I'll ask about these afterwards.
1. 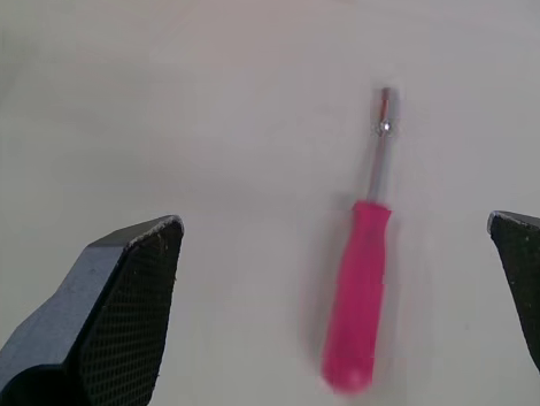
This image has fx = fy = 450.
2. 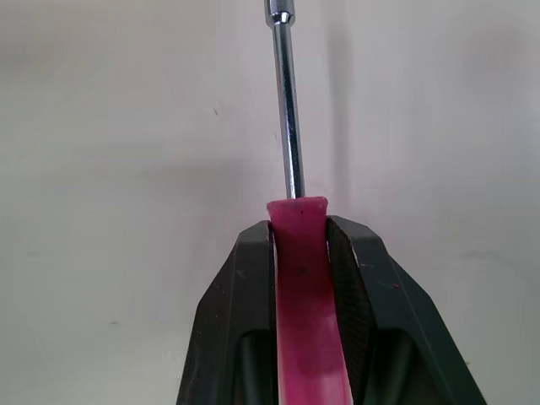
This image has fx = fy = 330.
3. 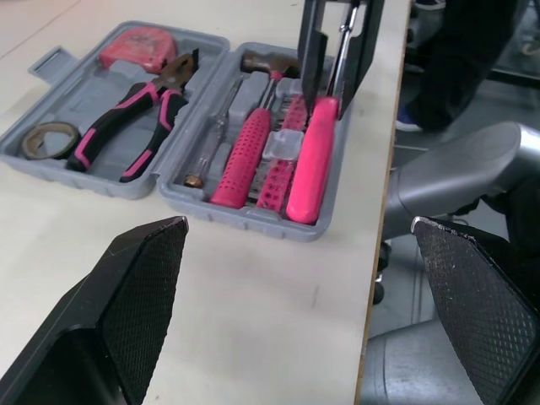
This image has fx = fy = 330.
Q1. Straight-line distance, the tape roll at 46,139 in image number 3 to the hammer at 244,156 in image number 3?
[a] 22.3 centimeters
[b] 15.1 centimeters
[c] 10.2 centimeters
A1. [b]

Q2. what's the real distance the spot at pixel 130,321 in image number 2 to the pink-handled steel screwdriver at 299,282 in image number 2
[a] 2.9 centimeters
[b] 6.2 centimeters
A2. [b]

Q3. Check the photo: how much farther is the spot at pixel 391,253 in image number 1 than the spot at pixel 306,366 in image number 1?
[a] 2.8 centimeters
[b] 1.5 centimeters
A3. [a]

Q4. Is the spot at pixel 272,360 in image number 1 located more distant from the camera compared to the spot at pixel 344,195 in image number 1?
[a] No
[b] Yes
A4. [a]

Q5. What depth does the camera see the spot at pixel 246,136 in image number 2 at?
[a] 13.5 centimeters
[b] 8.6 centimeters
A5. [a]

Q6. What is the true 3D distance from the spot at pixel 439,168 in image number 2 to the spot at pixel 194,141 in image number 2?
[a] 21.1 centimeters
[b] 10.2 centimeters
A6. [b]

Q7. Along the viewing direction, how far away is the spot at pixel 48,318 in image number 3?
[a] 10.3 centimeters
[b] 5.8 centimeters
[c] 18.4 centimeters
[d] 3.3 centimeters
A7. [b]

